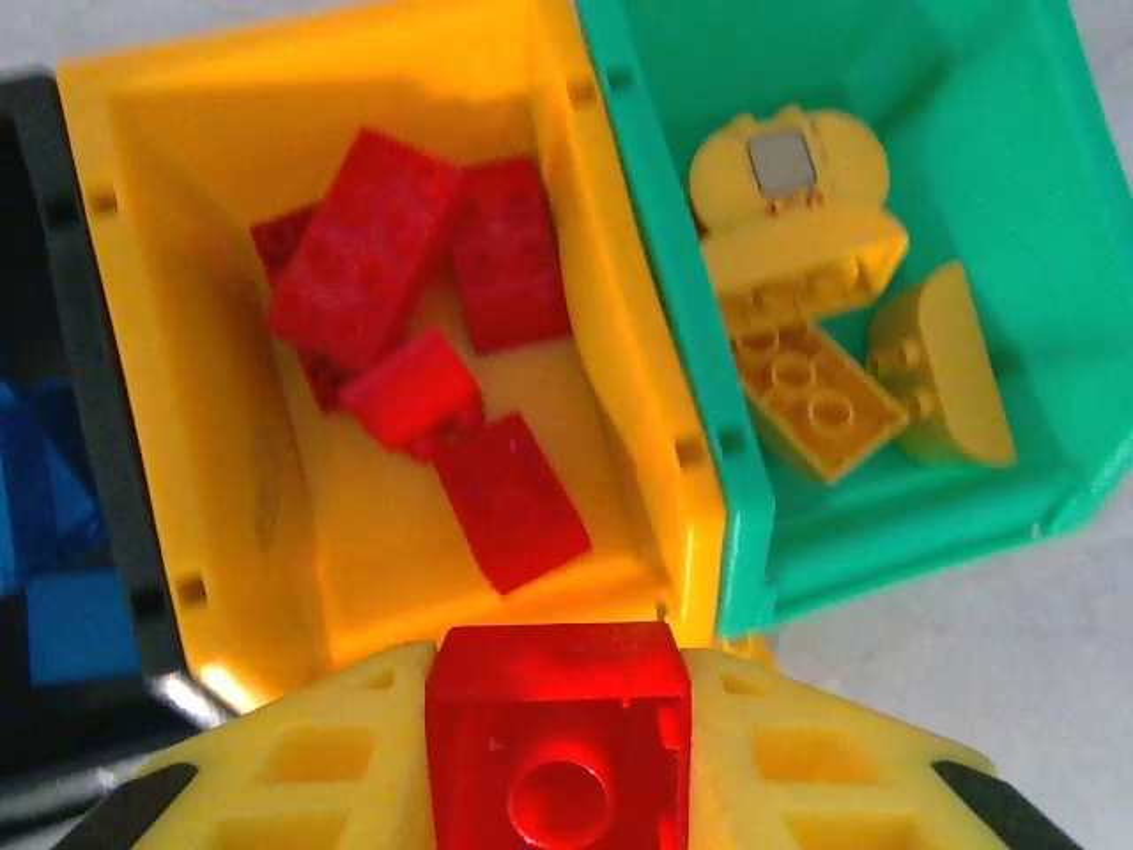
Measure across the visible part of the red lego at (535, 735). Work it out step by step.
Real size ~ 2.7 cm
Edges: (425, 735), (689, 735)
Size in pixels = 689 - 425 = 264 px
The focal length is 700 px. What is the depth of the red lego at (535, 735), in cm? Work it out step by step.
Distance from the camera = focal length * real size / size in pixels = 700 * 2.7 / 264 = 7.2 cm
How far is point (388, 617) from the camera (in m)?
0.22
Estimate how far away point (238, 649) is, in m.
0.15
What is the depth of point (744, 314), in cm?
21.1
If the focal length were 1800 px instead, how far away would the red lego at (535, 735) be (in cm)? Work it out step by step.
Distance from the camera = focal length * real size / size in pixels = 1800 * 2.7 / 264 = 18.4 cm
